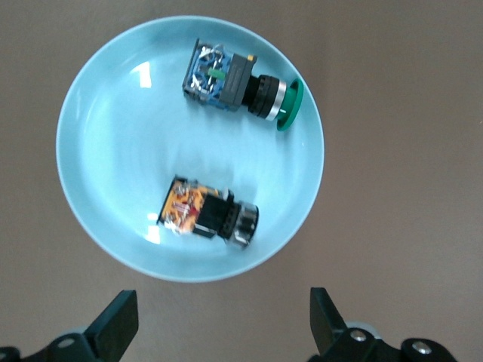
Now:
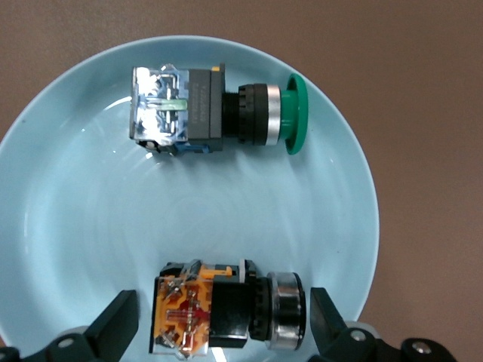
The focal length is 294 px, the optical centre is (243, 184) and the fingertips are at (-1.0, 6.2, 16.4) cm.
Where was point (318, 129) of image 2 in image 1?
[301, 119]
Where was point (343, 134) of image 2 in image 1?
[316, 128]
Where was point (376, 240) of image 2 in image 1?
[311, 201]
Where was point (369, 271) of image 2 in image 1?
[301, 218]
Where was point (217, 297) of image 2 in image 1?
[207, 204]
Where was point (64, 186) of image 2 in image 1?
[119, 100]
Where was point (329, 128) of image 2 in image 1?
[309, 121]
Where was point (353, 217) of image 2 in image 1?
[303, 183]
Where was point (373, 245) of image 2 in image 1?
[309, 203]
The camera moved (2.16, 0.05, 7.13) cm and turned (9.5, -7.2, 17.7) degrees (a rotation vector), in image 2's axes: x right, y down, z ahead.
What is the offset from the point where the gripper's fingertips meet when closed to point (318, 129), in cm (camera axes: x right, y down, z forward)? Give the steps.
In image 1: (301, 119)
Lens distortion: small
With the camera's turn undone = (301, 119) rotated by (-9.5, 7.2, -17.7) degrees = (322, 147)
Parallax in y = 147 - 129 = 18 px
Pixels from centre = 147 - 184 = -37 px
Depth = (focal length * move down - pixels from centre * move ahead) / parallax = (294 * 0.05 - (-37) * 7.13) / 18 = (14.7 - (-263.81)) / 18 = 278.51 / 18 = 15.5 cm
Right of the camera = (x - centre x) * depth / focal length = (318 - 243) * 15.5 / 294 = 4.0 cm
Down from the camera = (y - centre y) * depth / focal length = (129 - 184) * 15.5 / 294 = -2.9 cm
Offset = (right, down, depth) - fingertips = (4.0, -2.9, 15.5) - (-1.0, 6.2, 16.4) = (5.0, -9.1, -0.9) cm
Would closing now pinch that exact spot? no
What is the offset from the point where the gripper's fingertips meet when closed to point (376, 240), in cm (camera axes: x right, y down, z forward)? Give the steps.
In image 1: (311, 201)
Lens distortion: small
With the camera's turn undone = (311, 201) rotated by (-9.5, 7.2, -17.7) degrees = (362, 223)
Parallax in y = 223 - 240 = -17 px
Pixels from centre = 223 - 184 = 39 px
Depth = (focal length * move down - pixels from centre * move ahead) / parallax = (294 * 0.05 - 39 * 7.13) / (-17) = (14.7 - 278.07) / (-17) = -263.37 / (-17) = 15.5 cm
Right of the camera = (x - centre x) * depth / focal length = (376 - 243) * 15.5 / 294 = 7.0 cm
Down from the camera = (y - centre y) * depth / focal length = (240 - 184) * 15.5 / 294 = 3.0 cm
Offset = (right, down, depth) - fingertips = (7.0, 3.0, 15.5) - (-1.0, 6.2, 16.4) = (8.0, -3.2, -0.9) cm
Would closing now pinch that exact spot? no
